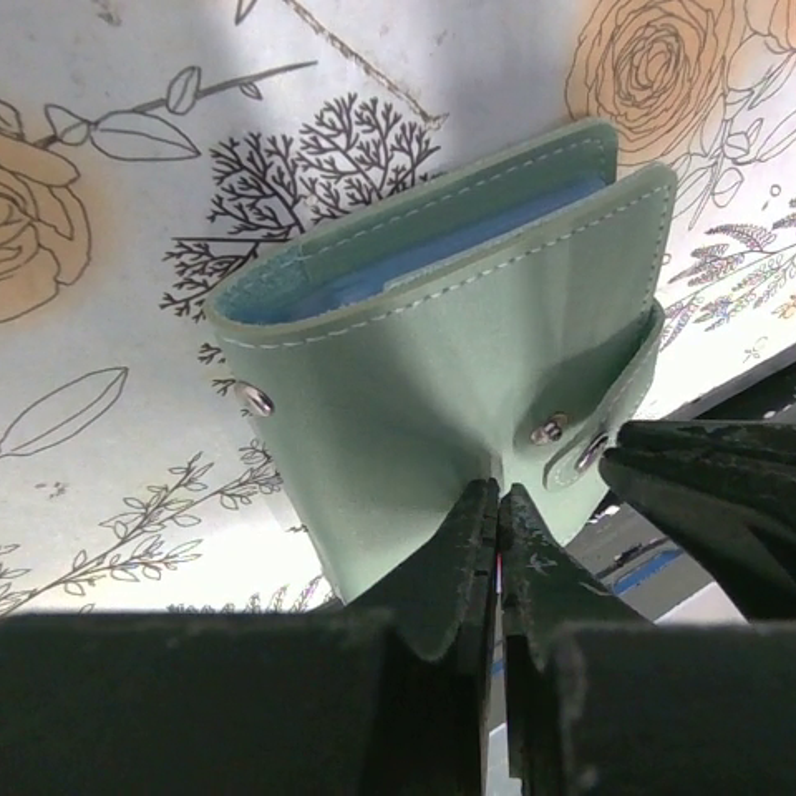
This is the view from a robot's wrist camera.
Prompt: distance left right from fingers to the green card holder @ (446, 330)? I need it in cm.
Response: For the fingers to line up with the green card holder @ (446, 330), the hand should shift 0.7 centimetres left.

